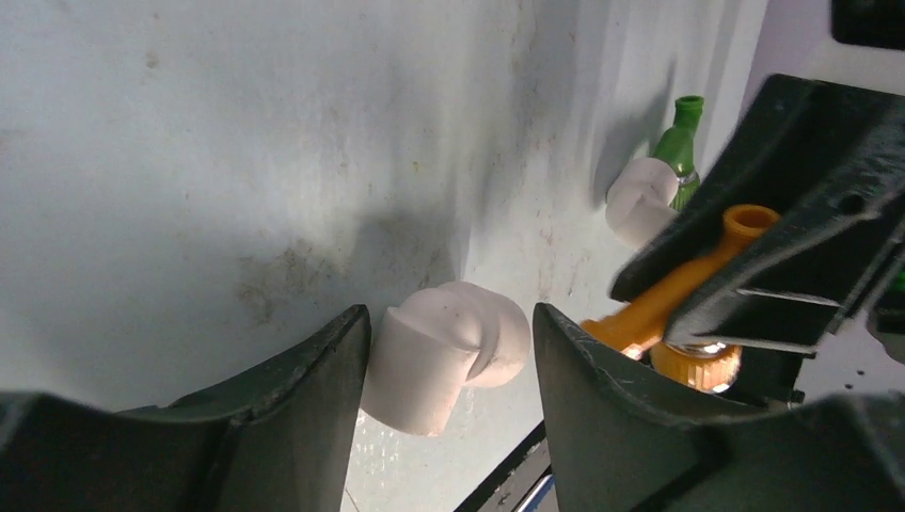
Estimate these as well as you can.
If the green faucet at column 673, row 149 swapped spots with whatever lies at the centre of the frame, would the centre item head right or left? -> Right.
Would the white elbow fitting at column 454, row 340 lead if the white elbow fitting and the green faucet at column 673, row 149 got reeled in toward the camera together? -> Yes.
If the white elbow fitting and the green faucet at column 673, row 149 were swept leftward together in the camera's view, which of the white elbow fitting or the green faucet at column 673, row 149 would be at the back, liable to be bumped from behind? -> The green faucet.
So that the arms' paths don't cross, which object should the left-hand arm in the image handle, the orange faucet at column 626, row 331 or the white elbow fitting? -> The white elbow fitting.
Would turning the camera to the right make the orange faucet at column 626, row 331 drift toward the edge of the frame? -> No.
